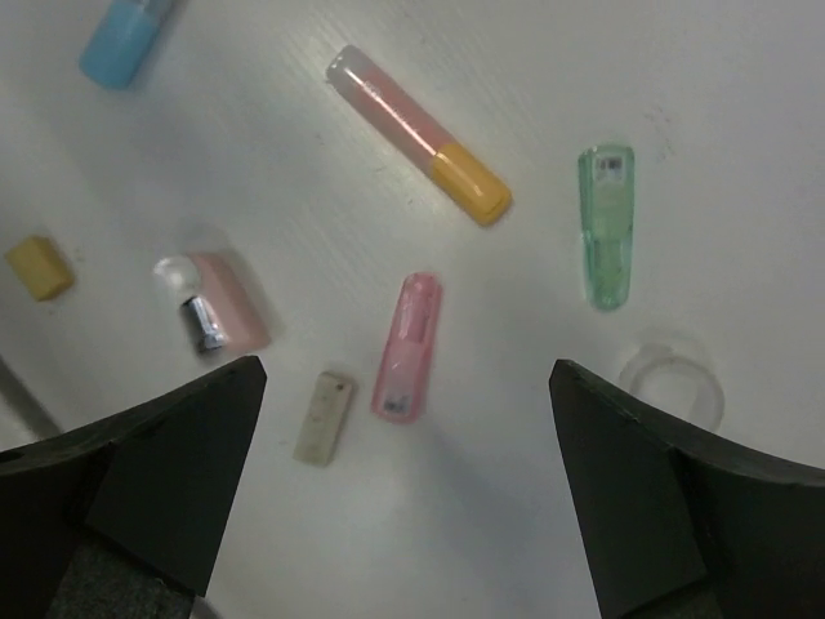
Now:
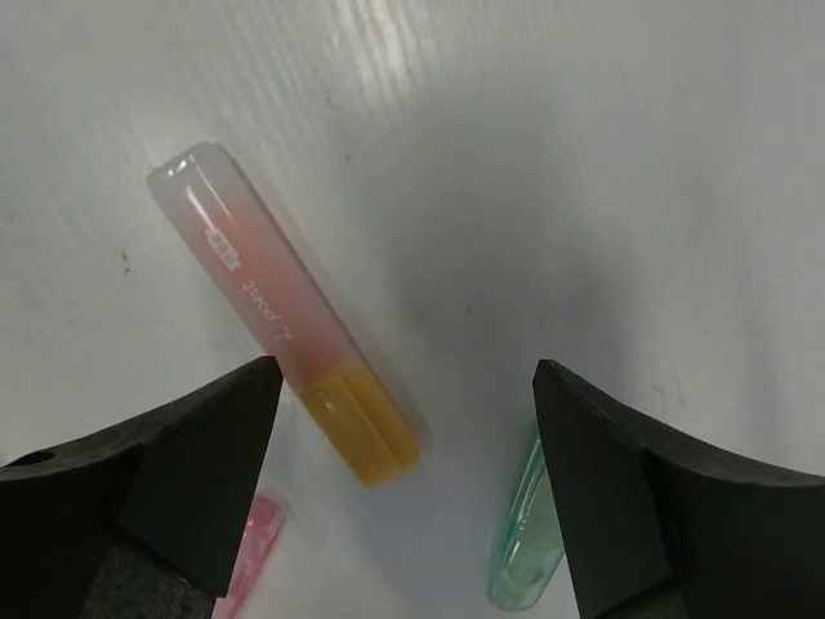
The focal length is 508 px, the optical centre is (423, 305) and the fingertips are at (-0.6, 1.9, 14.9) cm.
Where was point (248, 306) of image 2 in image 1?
[390, 118]
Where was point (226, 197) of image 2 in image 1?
[366, 67]
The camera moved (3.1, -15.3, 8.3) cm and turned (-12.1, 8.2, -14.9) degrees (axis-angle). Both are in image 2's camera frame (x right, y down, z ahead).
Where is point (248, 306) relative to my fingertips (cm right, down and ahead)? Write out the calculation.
Same point in image 1: (390, 118)
Lens distortion: small
Without the rotation = (390, 118) rotated by (12.1, -8.2, 14.9) degrees = (380, -32)
Shift in y = -32 - 306 = -338 px
Pixels from centre = -32 - 305 = -337 px
Depth = (focal length * move down - pixels from centre * move ahead) / shift = (508 * (-15.3) - (-337) * 8.3) / (-338) = (-7772.4 - (-2797.1)) / (-338) = -4975.3 / (-338) = 14.7 cm
Right of the camera = (x - centre x) * depth / focal length = (248 - 423) * 14.7 / 508 = -5.1 cm
Down from the camera = (y - centre y) * depth / focal length = (306 - 305) * 14.7 / 508 = 0.0 cm
Offset = (right, down, depth) - fingertips = (-5.1, 0.0, 14.7) - (-0.6, 1.9, 14.9) = (-4.5, -1.9, -0.2) cm
Between the fingers? maybe
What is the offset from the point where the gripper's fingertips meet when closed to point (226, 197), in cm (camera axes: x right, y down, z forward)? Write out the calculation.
Same point in image 1: (366, 67)
Lens distortion: small
Without the rotation = (366, 67) rotated by (12.1, -8.2, 14.9) degrees = (368, -105)
Shift in y = -105 - 197 = -302 px
Pixels from centre = -105 - 305 = -410 px
Depth = (focal length * move down - pixels from centre * move ahead) / shift = (508 * (-15.3) - (-410) * 8.3) / (-302) = (-7772.4 - (-3403)) / (-302) = -4369.4 / (-302) = 14.5 cm
Right of the camera = (x - centre x) * depth / focal length = (226 - 423) * 14.5 / 508 = -5.6 cm
Down from the camera = (y - centre y) * depth / focal length = (197 - 305) * 14.5 / 508 = -3.1 cm
Offset = (right, down, depth) - fingertips = (-5.6, -3.1, 14.5) - (-0.6, 1.9, 14.9) = (-5.0, -5.0, -0.4) cm
Between the fingers? no
